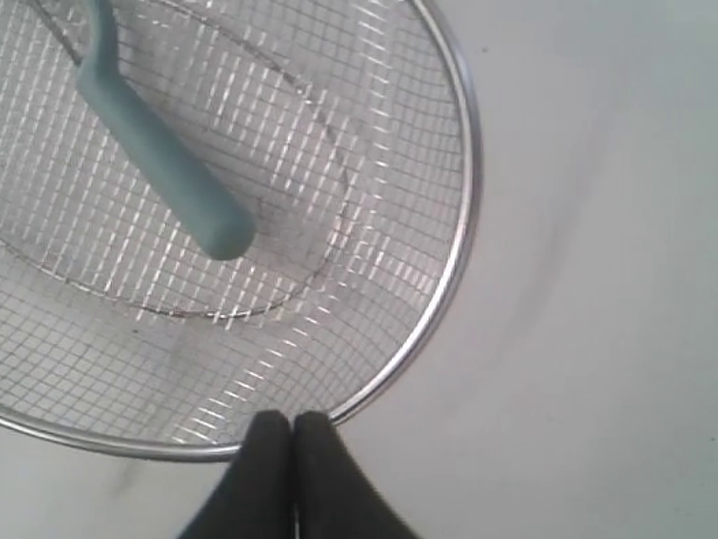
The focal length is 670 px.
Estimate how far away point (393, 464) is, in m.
0.29
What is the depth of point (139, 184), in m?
0.30
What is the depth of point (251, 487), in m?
0.09
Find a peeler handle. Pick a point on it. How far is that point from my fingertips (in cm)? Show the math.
Where the fingertips would meet: pixel (276, 477), depth ≈ 12.0 cm
Peeler handle: pixel (219, 224), depth ≈ 26.5 cm
Forward = object depth − fingertip depth = 26.5 − 12.0 = 14.5 cm
Right of the fingertips ≈ -2.3 cm
Down from the fingertips ≈ -6.1 cm
Straight-line distance = √(forward² + right² + down²) = √(14.5² + (-2.3)² + (-6.1)²) = 15.9 cm
